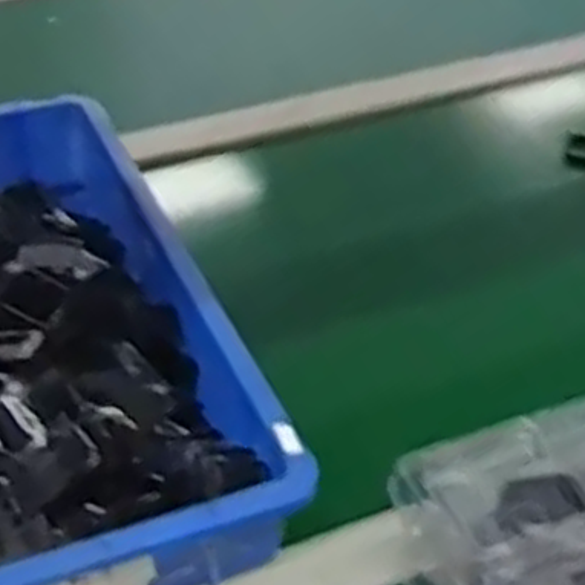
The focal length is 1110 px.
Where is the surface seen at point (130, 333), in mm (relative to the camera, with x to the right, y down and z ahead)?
(-101, 25, 686)

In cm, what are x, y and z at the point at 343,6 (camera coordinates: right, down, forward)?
(5.6, -31.4, 121.4)

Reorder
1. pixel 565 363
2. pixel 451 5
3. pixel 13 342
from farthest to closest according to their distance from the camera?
pixel 451 5 → pixel 565 363 → pixel 13 342

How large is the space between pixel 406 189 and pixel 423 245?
2.77 inches

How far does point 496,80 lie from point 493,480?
1.835 feet

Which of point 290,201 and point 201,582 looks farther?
point 290,201

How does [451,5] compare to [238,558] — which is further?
[451,5]

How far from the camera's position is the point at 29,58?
43.12 inches

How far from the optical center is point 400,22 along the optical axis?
48.78 inches

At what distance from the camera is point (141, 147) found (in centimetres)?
93.0

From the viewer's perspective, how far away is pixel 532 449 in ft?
1.92

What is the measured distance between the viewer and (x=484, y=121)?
996 millimetres

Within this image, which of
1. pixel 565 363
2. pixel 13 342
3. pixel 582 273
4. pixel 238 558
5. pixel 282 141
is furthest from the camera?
pixel 282 141

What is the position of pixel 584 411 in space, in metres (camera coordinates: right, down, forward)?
(0.158, 0.064, 0.612)

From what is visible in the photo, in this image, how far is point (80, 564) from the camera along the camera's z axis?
524mm

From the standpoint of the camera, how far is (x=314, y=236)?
0.87 metres

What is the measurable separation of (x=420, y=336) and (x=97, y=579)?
1.063 ft

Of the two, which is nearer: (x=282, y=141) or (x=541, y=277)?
(x=541, y=277)

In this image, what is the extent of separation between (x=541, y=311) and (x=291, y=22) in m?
0.53

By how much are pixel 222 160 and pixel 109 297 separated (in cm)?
28.1

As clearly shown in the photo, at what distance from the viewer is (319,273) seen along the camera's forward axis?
2.756ft

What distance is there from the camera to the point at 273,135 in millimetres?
962

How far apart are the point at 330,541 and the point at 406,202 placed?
13.67 inches
